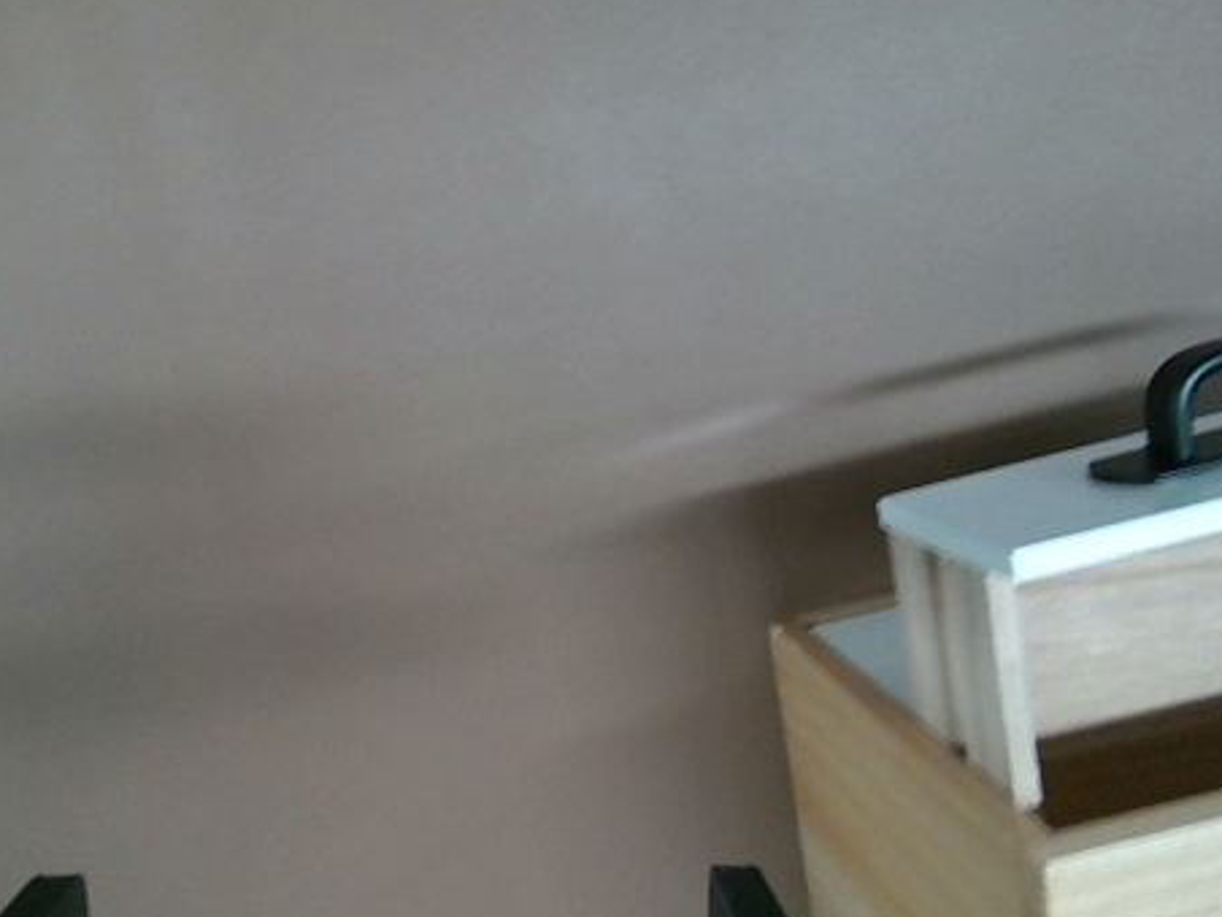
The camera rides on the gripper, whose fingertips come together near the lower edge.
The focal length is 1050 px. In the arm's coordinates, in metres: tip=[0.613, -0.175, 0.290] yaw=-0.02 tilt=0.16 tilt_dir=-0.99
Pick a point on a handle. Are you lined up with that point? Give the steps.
Handle: at (1174, 453)
Where the gripper would land: (382, 488)
Error right in the picture ≈ 0.241 m
Error up in the picture ≈ 0.036 m
Picture right, in the arm's axes = (cos(yaw), sin(yaw)) = (cos(-0.02), sin(-0.02)) = (1.000, -0.020)
Picture up, in the arm's axes = (-sin(yaw), cos(yaw)) = (0.020, 1.000)
Move = error right × picture right + error up × picture up = 0.241 × (1.000, -0.020) + 0.036 × (0.020, 1.000) = (0.242, 0.031) m
New position = tip + move = (0.613, -0.175) + (0.242, 0.031) = (0.855, -0.144) m
Length of the move = √(0.242² + 0.031²) = 0.244 m
Lined up (within 0.02 m)? 0.244 ≥ 0.02, so no
